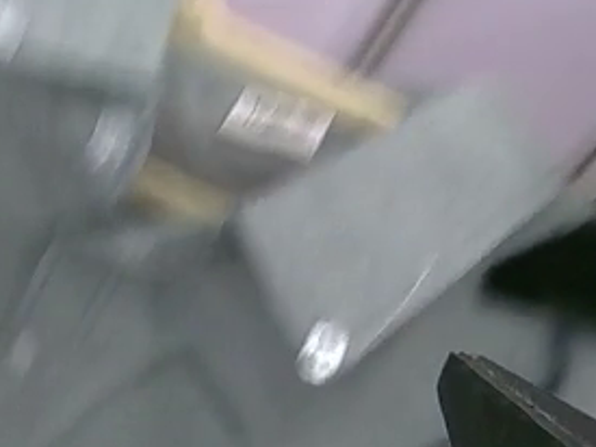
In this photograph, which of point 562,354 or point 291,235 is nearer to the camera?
point 291,235

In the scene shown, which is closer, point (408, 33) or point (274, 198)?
point (274, 198)

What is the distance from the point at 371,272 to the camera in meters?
0.24

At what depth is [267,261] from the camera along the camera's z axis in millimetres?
238

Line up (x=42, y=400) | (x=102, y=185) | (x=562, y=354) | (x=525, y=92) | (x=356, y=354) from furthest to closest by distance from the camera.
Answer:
(x=525, y=92)
(x=42, y=400)
(x=562, y=354)
(x=102, y=185)
(x=356, y=354)

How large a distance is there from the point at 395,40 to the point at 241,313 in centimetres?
87.2

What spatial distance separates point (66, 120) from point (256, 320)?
0.09m

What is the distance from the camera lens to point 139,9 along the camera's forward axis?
245mm

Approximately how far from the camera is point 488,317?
281mm

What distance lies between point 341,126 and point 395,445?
4.53 inches

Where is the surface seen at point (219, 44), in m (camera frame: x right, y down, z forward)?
(-0.024, -0.055, 0.260)

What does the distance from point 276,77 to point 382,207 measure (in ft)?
0.18

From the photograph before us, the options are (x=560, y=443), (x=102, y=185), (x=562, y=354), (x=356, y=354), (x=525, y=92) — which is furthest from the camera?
(x=525, y=92)

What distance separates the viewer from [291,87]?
26.4 centimetres

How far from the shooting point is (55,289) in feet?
0.97

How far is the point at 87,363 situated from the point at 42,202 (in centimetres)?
6.4

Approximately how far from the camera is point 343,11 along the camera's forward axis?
1047 millimetres

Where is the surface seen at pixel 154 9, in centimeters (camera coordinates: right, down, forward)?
(-4.2, -6.2, 24.7)

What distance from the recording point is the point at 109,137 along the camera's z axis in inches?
9.68

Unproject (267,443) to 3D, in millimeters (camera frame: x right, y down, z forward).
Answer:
(-11, 79, 299)

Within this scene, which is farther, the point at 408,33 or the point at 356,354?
the point at 408,33

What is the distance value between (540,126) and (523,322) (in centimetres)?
71.1

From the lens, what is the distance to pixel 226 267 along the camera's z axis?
0.28 m
